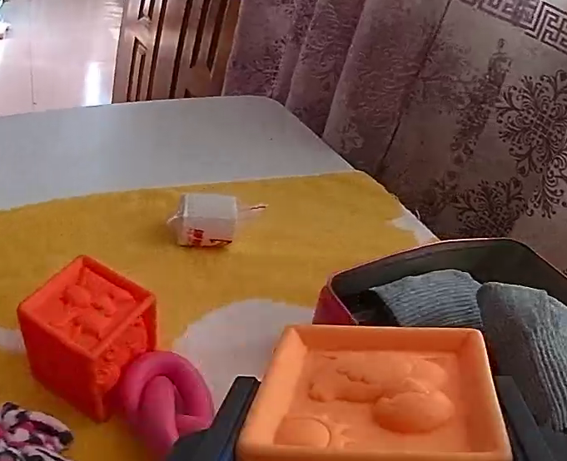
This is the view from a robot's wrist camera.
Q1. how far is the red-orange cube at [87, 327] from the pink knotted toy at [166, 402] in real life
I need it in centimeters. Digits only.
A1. 5.2

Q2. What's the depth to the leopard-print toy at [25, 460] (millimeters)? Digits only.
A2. 176

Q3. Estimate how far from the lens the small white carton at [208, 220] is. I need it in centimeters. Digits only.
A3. 35.2

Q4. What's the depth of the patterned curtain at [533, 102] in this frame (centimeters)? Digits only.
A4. 57.8

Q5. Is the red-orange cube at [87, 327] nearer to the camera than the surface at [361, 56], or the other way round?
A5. red-orange cube at [87, 327]

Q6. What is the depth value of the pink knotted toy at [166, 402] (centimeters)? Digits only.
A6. 23.2

